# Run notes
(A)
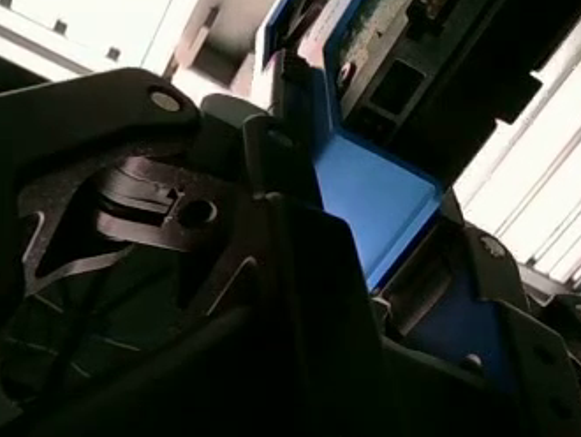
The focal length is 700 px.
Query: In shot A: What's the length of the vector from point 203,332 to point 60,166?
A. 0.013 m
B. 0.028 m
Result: B
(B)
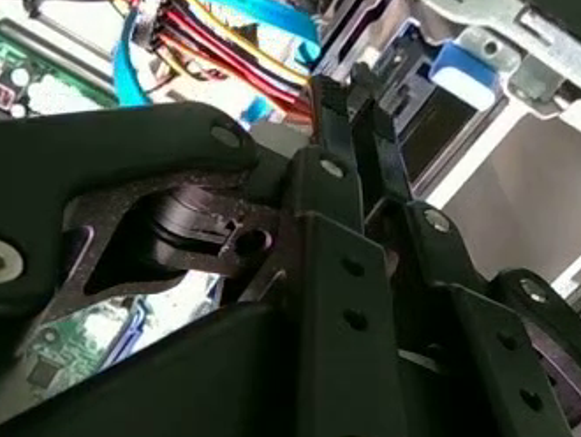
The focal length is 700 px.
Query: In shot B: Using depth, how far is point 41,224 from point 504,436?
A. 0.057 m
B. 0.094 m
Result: A
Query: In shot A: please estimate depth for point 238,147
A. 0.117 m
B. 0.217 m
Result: A
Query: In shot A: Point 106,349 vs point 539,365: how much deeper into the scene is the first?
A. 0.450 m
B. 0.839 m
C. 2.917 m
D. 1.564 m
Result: D
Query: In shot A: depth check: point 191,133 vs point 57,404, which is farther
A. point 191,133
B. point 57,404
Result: A
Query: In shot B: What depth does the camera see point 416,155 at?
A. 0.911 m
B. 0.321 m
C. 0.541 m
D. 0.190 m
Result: D
